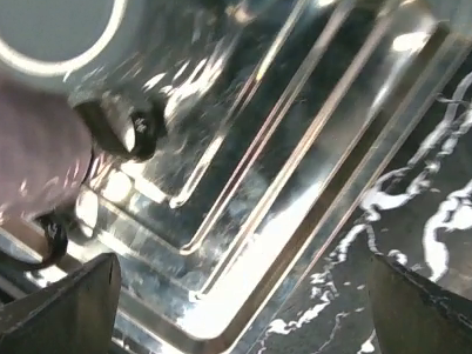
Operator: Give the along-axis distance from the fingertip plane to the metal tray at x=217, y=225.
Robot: About 90 millimetres.
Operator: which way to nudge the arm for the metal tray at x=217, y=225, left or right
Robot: Left.
